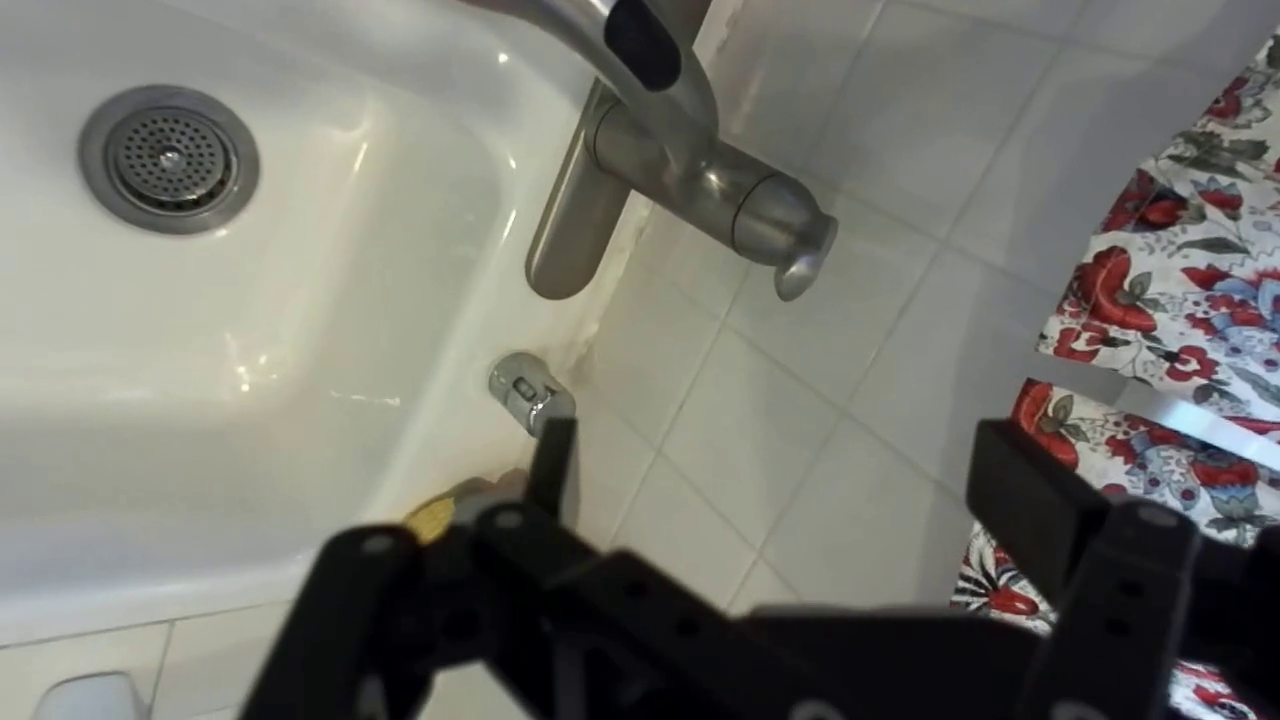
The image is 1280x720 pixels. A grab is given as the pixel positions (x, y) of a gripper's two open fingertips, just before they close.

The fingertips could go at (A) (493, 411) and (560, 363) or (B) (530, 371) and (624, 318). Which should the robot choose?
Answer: A

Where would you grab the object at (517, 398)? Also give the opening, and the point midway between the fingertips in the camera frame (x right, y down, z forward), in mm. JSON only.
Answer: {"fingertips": [[479, 415], [577, 359]], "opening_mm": 85, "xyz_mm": [-85, 20, 551]}

